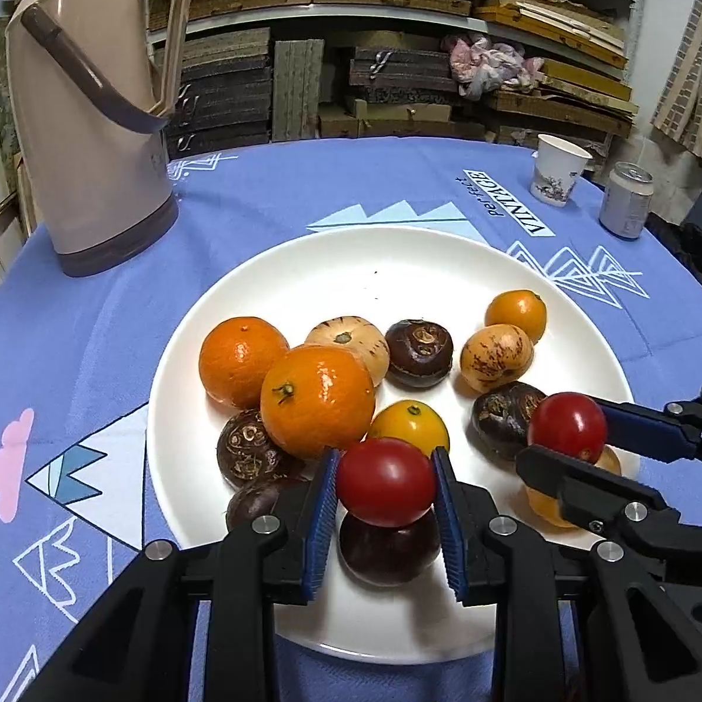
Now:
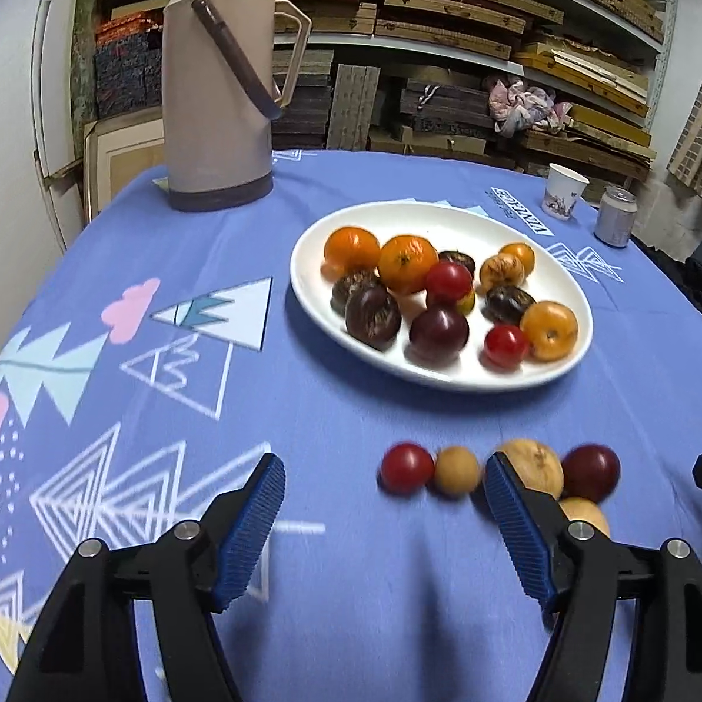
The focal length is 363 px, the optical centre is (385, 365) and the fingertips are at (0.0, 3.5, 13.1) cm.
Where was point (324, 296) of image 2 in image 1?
[209, 451]
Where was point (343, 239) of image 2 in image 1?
[221, 352]
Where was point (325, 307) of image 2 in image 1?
[211, 473]
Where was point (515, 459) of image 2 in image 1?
out of view
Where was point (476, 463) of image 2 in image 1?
out of view
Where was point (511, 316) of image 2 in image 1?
[514, 442]
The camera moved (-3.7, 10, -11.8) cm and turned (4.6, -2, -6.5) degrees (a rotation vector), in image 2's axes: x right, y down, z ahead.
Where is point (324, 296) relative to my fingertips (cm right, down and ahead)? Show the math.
In image 1: (209, 451)
Lens distortion: significant, but it mostly cancels in the depth
Corrected for the turn = (209, 451) rotated by (-4.6, 2, 6.5) degrees = (211, 461)
Shift in y = 461 - 296 = 165 px
Pixels from centre = 461 - 365 = 96 px
Depth = (focal length × move down - pixels from centre × move ahead) / shift = (363 × 10 - 96 × (-11.8)) / 165 = (3630 - (-1132.8)) / 165 = 4762.8 / 165 = 28.9 cm
Right of the camera ≈ -5.0 cm
Down from the camera ≈ -5.6 cm
Offset = (right, down, depth) - fingertips = (-5.0, -5.6, 28.9) - (0.0, 3.5, 13.1) = (-5.0, -9.1, 15.8) cm
Would the fingertips close on that exact spot? no
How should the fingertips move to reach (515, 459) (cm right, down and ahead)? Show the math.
In image 1: out of view, so can't triangulate
Depth ≈ 16.9 cm
Right of the camera ≈ 6.5 cm
Down from the camera ≈ 4.7 cm
Offset = (right, down, depth) - fingertips = (6.5, 4.7, 16.9) - (0.0, 3.5, 13.1) = (6.5, 1.2, 3.8) cm
Would the fingertips close on that exact spot? no
